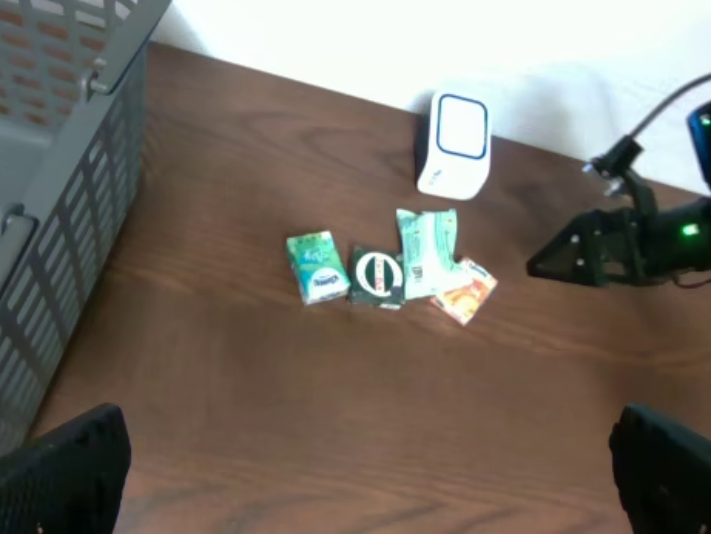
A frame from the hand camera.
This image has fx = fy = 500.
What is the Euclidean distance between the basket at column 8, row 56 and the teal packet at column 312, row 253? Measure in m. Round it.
It's about 0.35 m.

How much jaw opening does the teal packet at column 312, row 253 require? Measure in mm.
The teal packet at column 312, row 253: about 52 mm.

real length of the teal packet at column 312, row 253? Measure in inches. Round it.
Somewhere around 3 in.

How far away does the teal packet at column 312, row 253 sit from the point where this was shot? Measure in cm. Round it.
Looks like 56 cm.

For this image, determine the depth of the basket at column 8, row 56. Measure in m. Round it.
The depth is 0.47 m.

